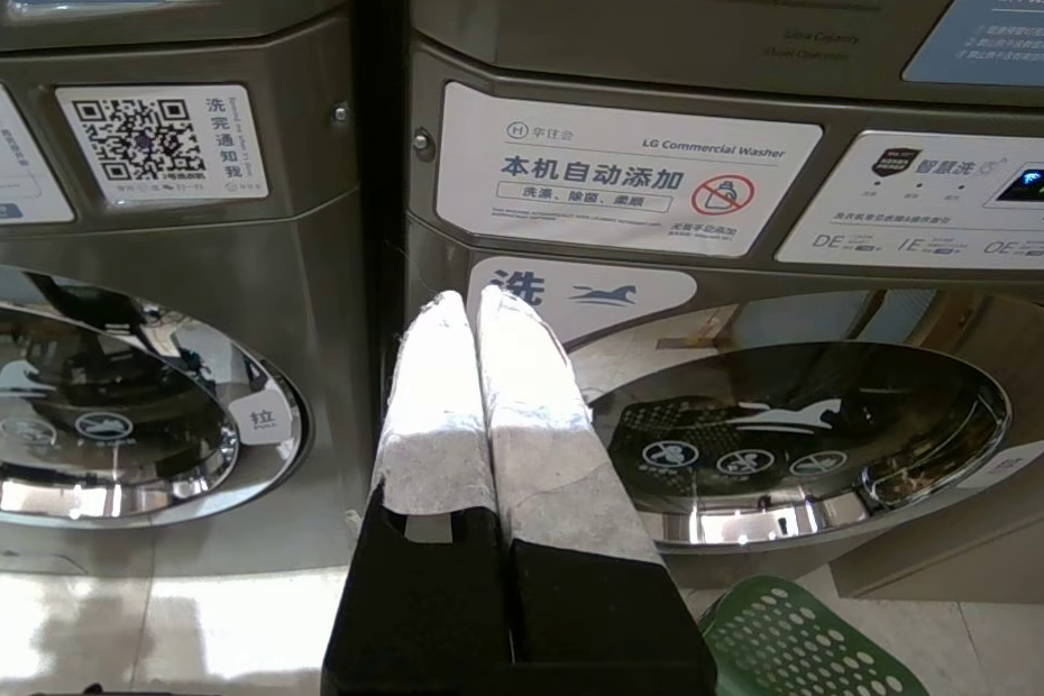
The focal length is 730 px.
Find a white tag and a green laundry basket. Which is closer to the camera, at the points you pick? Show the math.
White tag: at (567, 174), depth ≈ 39.9 cm
Green laundry basket: at (811, 676), depth ≈ 97.0 cm
Comparison: 39.9 < 97.0
Closer: white tag
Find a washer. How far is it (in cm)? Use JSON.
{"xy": [816, 272], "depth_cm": 45.5}
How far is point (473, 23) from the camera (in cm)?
33.3
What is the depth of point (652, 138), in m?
0.373
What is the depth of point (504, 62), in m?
0.343
